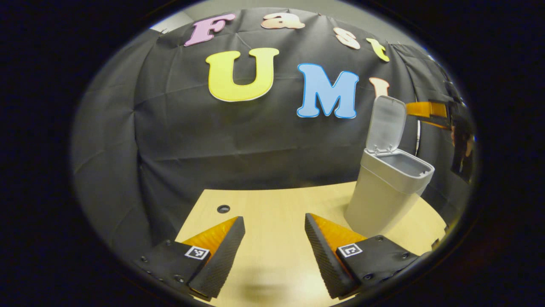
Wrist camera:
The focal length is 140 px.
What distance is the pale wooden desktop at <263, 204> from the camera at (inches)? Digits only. 21.0
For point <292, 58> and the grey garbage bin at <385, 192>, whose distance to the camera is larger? point <292, 58>
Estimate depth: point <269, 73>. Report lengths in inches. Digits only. 20.6
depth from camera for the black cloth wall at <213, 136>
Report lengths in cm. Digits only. 60.0
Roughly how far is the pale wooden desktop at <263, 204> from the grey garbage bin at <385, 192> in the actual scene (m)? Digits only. 0.449
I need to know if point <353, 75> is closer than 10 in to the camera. No.
